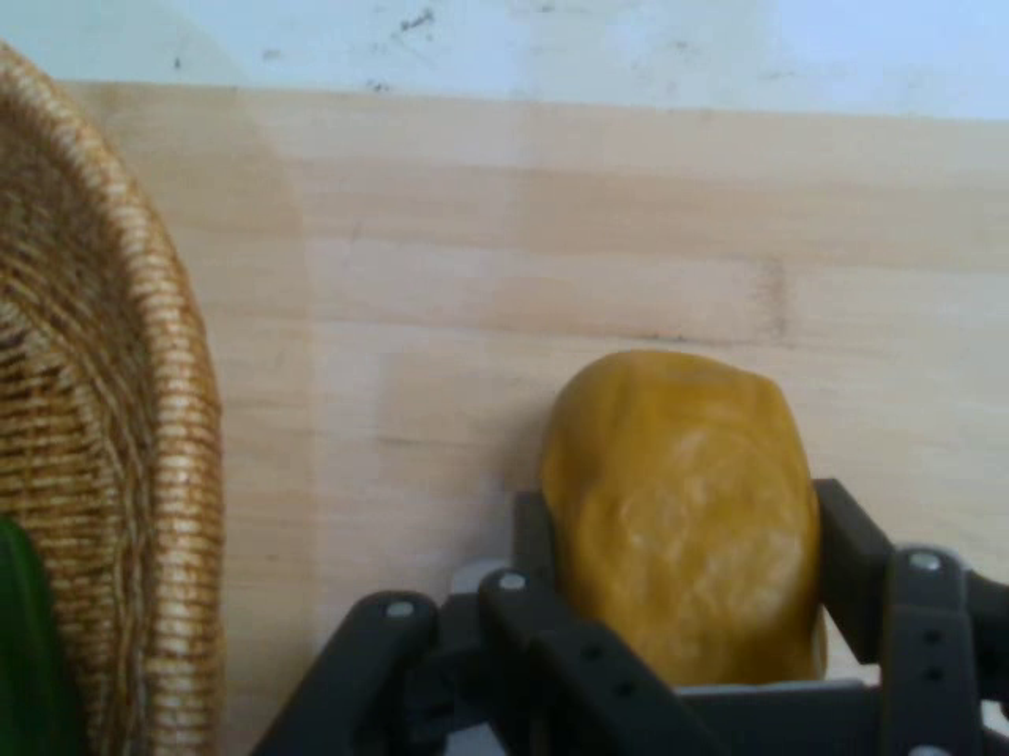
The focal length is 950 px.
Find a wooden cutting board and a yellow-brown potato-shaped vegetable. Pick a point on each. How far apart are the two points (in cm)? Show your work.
Wooden cutting board: at (412, 266), depth ≈ 26.1 cm
Yellow-brown potato-shaped vegetable: at (678, 487), depth ≈ 17.5 cm
Gap across the image ≈ 7.6 cm
Depth gap = 26.1 - 17.5 = 8.6 cm
Straight-line distance = √(gap across the image² + depth gap²) = √(7.6² + 8.6²) = 11.5 cm
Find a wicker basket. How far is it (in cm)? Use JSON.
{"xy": [111, 426], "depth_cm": 24.0}
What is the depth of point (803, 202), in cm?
26.4
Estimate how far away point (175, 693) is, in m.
0.15
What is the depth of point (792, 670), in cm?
16.3
